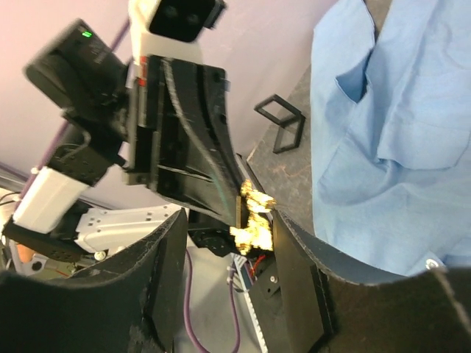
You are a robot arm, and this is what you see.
To center the gripper on the gold emblem near (252,216), go left or right? Answer: right
What distance separates the gold emblem near (252,216) from the camera? (in inches) Digits only. Answer: 7.0
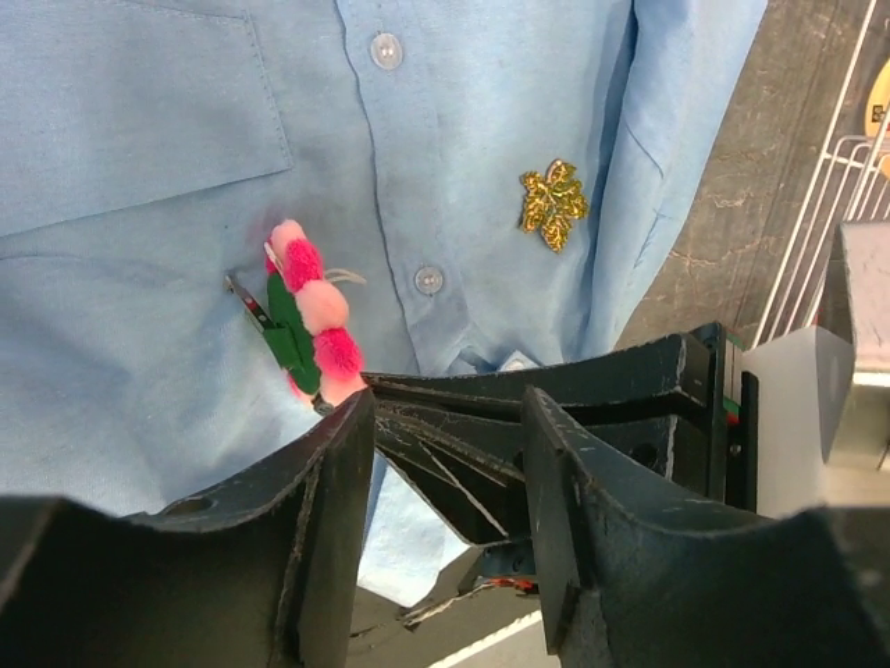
To center the gripper on the brooch near (310,323), go left or right? Answer: left
What distance separates the small gold leaf emblem near (552,205) from the camera? (in inches) Digits only. Answer: 10.4
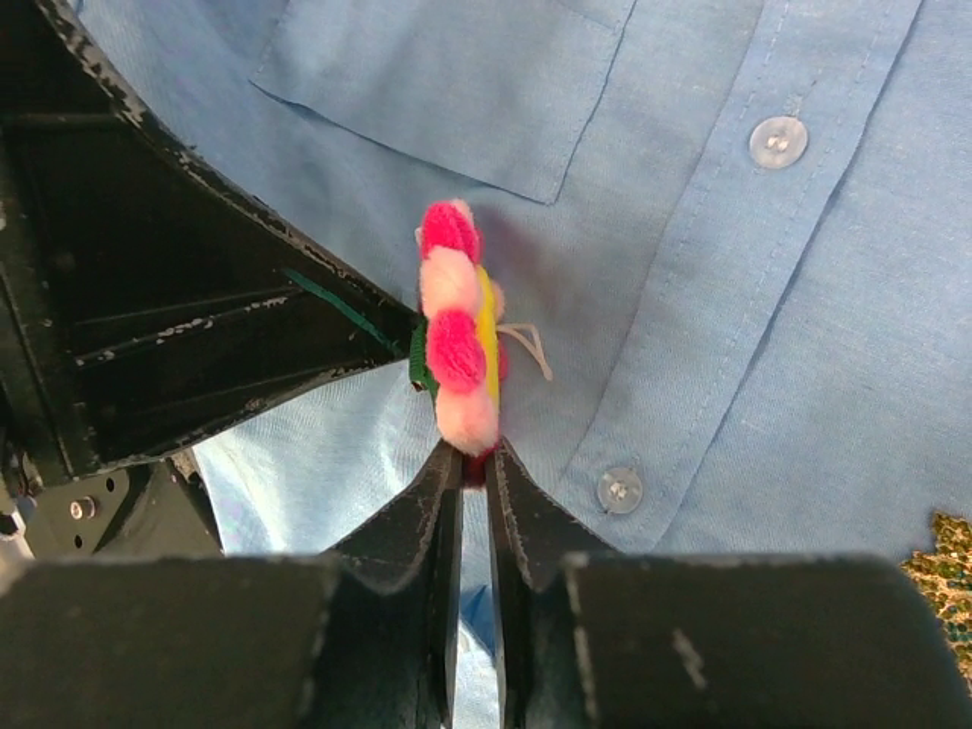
What distance separates the chest pocket near (441,91) from the camera? (in inches) Digits only. Answer: 6.9
